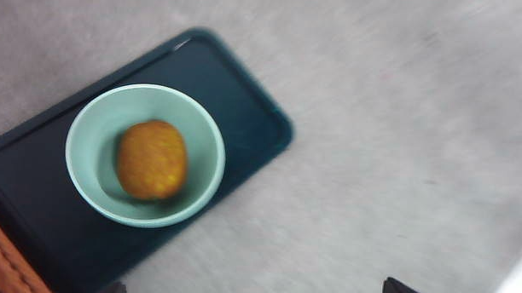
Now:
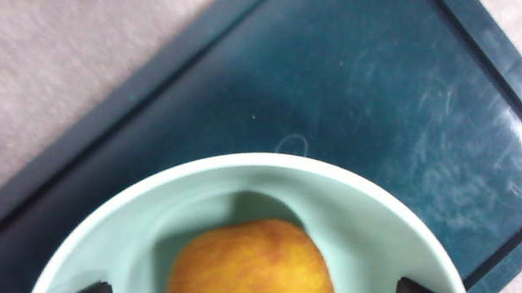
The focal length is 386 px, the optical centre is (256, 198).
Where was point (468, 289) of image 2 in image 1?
[243, 172]
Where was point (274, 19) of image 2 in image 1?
[165, 65]
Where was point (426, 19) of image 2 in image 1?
[226, 72]
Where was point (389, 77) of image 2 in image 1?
[211, 90]
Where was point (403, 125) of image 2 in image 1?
[217, 108]
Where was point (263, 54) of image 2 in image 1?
[160, 77]
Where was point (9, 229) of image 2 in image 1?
[42, 132]
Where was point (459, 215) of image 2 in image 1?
[239, 143]
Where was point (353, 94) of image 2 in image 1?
[196, 95]
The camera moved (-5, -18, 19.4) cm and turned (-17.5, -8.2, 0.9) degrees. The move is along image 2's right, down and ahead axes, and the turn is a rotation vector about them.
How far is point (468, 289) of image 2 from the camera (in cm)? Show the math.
Same point in image 1: (243, 172)
Lens distortion: small
With the camera's turn undone = (243, 172) rotated by (17.5, 8.2, -0.9) degrees = (298, 46)
Parallax in y = 46 - 289 = -243 px
Pixels from centre = 46 - 198 = -152 px
Depth = (focal length * move down - pixels from centre * move ahead) / parallax = (386 * (-18) - (-152) * 19.4) / (-243) = (-6948 - (-2948.8)) / (-243) = -3999.2 / (-243) = 16.5 cm
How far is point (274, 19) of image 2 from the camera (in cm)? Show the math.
Same point in image 1: (165, 65)
Lens distortion: small
With the camera's turn undone = (165, 65) rotated by (17.5, 8.2, -0.9) degrees = (208, -80)
Parallax in y = -80 - 19 = -99 px
Pixels from centre = -80 - 198 = -278 px
Depth = (focal length * move down - pixels from centre * move ahead) / parallax = (386 * (-18) - (-278) * 19.4) / (-99) = (-6948 - (-5393.2)) / (-99) = -1554.8 / (-99) = 15.7 cm
